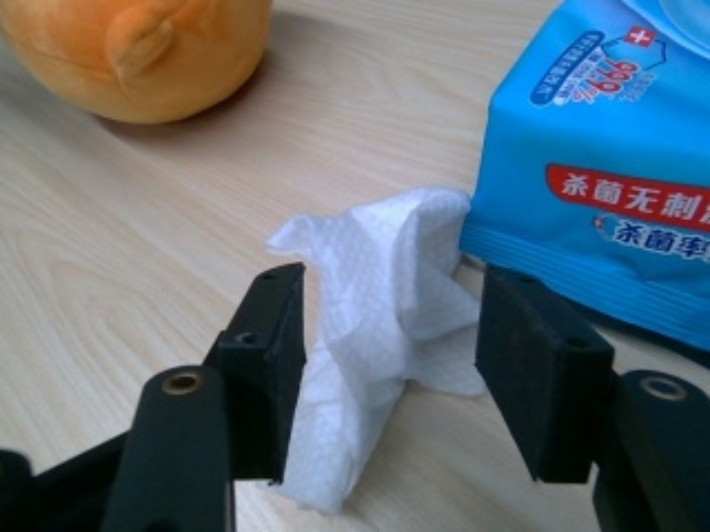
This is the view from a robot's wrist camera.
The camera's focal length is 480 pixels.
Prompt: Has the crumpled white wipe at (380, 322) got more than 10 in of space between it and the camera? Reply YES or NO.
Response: NO

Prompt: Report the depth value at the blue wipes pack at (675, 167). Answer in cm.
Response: 11.1 cm

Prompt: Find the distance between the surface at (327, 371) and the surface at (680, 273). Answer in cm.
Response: 10.1 cm

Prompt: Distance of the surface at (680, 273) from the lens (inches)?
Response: 4.8 in

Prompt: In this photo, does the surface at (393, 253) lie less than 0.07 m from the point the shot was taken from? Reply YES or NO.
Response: NO

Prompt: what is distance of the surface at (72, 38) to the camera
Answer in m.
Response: 0.202 m

